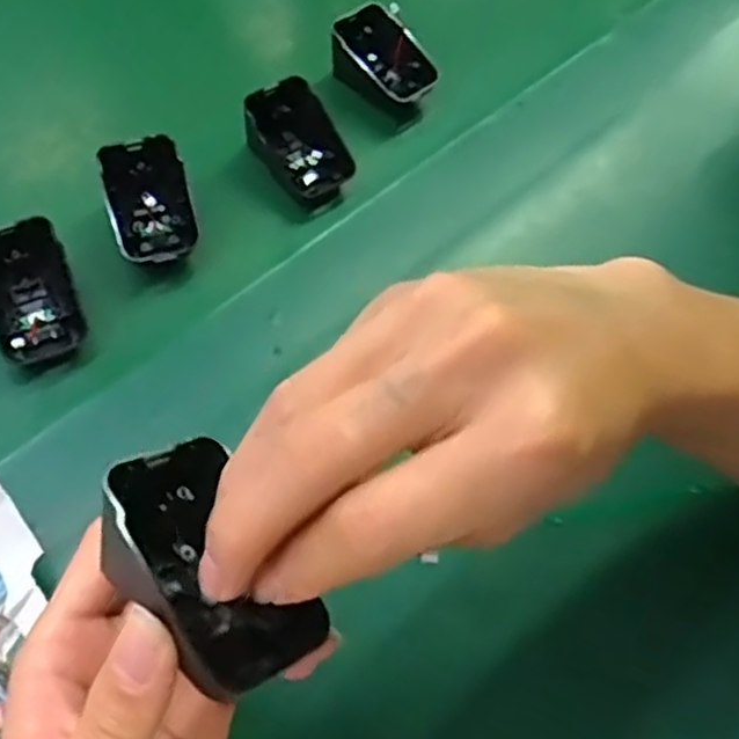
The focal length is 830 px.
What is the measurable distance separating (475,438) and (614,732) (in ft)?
0.752

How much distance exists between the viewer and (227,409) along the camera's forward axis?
403mm

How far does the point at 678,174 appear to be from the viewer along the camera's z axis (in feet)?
1.776

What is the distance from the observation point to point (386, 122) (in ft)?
1.700

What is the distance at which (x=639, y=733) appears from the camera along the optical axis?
0.360m

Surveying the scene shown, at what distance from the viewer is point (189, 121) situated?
3.518 feet

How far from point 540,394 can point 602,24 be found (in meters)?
0.755

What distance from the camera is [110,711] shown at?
8.36 inches

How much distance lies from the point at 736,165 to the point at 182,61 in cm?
71.3

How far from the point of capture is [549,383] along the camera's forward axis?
0.617 feet

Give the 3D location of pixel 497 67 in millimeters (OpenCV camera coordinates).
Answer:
(143, -348, 944)

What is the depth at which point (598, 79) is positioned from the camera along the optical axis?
551mm

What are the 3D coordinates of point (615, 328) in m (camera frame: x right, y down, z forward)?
(0.063, -0.012, 0.226)

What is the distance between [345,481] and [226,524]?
33mm

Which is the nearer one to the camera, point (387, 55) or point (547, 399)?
point (547, 399)

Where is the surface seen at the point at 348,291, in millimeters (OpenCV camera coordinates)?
(-13, -42, 433)

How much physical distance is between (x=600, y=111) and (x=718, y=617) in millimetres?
317

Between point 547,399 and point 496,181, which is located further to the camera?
point 496,181

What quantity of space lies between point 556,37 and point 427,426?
783mm

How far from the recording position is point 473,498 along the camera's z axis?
0.615ft
